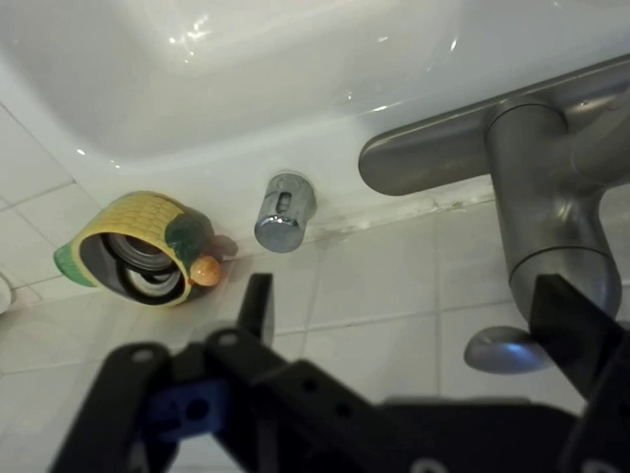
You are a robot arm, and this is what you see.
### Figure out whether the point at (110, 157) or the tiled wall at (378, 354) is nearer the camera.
That's the tiled wall at (378, 354).

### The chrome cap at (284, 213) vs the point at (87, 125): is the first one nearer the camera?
yes

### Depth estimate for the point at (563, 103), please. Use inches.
13.1 inches from the camera.

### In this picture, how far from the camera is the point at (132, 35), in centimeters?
Approximately 53.2 centimeters.

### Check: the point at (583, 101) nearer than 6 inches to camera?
no

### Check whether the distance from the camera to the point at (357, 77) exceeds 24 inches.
no

